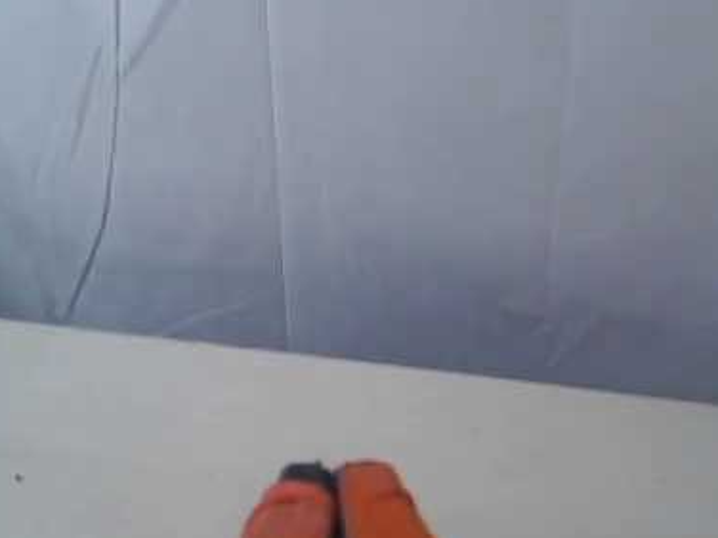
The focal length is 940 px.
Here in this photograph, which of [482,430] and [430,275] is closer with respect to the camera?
[482,430]

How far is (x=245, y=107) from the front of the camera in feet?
2.728

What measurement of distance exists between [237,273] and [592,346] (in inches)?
13.31

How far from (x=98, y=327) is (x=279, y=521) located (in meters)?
0.927

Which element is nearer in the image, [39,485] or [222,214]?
[39,485]

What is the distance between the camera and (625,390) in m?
0.852

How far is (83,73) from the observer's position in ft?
2.826

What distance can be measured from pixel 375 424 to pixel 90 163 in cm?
40.0

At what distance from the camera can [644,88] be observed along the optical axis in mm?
738

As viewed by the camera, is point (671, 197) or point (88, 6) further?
point (88, 6)

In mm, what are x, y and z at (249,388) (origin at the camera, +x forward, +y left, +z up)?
(741, 87, -95)

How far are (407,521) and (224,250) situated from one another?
32.01 inches

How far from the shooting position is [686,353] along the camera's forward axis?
824 millimetres

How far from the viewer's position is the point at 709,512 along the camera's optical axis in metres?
0.618

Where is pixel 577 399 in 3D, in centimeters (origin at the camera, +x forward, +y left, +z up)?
(73.2, -16.9, -10.1)

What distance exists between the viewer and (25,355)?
0.781 metres

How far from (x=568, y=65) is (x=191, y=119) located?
333mm

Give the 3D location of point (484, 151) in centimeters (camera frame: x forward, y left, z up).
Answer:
(79.1, -10.5, 9.8)

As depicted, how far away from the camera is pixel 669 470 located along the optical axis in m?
0.656

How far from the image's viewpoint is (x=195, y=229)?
899 mm

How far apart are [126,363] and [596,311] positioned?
405 mm

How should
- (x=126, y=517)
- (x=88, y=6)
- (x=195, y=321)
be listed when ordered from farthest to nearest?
(x=195, y=321) → (x=88, y=6) → (x=126, y=517)

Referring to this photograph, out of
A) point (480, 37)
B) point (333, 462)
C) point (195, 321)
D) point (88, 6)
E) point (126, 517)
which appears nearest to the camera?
point (126, 517)
